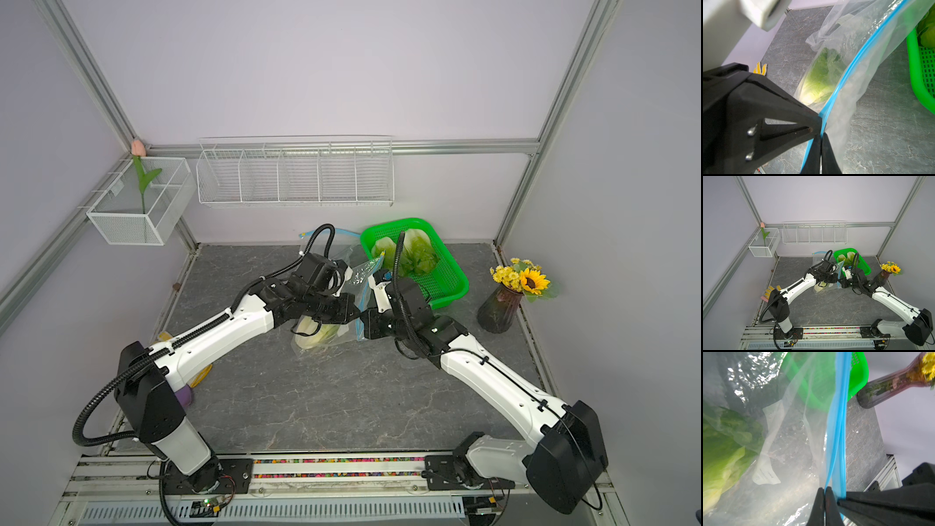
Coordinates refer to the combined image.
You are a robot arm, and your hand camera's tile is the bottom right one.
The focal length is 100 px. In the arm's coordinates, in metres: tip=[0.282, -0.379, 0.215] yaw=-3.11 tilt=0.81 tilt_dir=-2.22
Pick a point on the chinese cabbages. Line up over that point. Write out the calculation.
Chinese cabbages: at (711, 465)
Where the gripper would land: (781, 467)
Offset right in the image ≈ -0.127 m
Offset up in the image ≈ 0.015 m
Image right, in the arm's axes = (cos(yaw), sin(yaw)) = (cos(-3.11), sin(-3.11)) = (-1.000, -0.032)
Image up, in the arm's axes = (-sin(yaw), cos(yaw)) = (0.032, -1.000)
Move = offset right × image right + offset up × image up = -0.127 × (-1.000, -0.032) + 0.015 × (0.032, -1.000) = (0.127, -0.011) m
Goal = tip + move = (0.282, -0.379) + (0.127, -0.011) = (0.409, -0.390) m
Length of the move = √(0.127² + (-0.011)²) = 0.127 m
Lined up before the move (within 0.02 m)? 0.127 ≥ 0.02, so no
